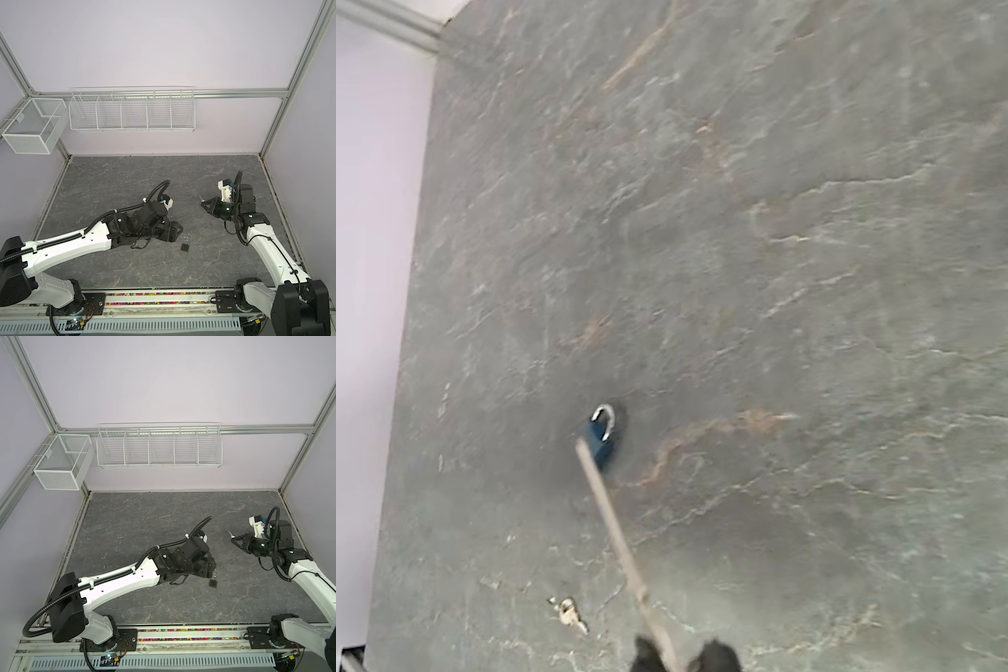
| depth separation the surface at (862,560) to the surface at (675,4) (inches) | 5.8 |
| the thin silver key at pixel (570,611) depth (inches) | 16.5 |
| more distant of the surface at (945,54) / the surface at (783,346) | surface at (783,346) |
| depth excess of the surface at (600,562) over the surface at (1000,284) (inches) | 6.6 |
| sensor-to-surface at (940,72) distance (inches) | 10.3 |
